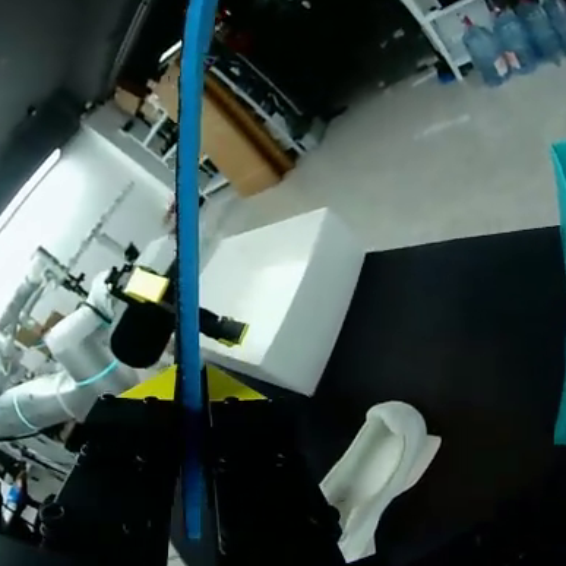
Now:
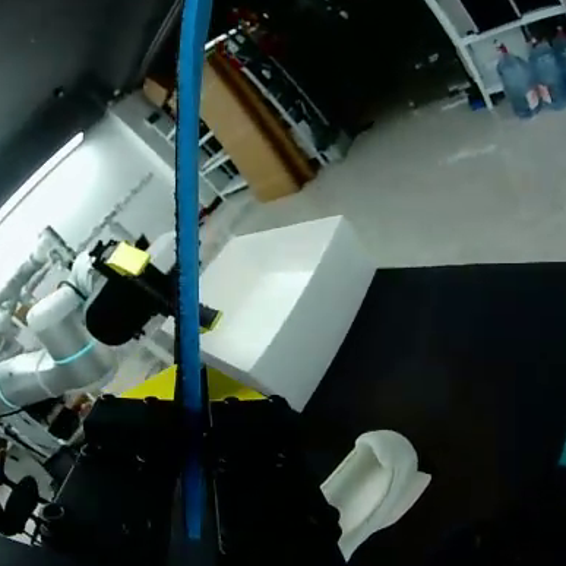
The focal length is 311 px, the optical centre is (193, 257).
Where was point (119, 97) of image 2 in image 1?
[91, 109]
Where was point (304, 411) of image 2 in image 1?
[315, 393]
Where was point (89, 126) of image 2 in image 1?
[66, 141]
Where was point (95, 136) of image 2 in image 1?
[72, 151]
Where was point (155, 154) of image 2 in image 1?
[134, 162]
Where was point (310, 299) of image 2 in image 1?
[307, 289]
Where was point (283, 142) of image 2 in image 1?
[258, 136]
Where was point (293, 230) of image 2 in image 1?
[282, 226]
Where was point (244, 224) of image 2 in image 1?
[230, 221]
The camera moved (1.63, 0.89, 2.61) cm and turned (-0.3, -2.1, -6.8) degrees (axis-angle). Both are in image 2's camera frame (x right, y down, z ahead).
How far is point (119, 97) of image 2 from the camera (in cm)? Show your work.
Same point in image 1: (91, 109)
Lens distortion: too large to triangulate
Depth ≈ 480.0 cm
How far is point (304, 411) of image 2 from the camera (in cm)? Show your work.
Same point in image 1: (315, 393)
Lens distortion: too large to triangulate
Depth ≈ 42.0 cm
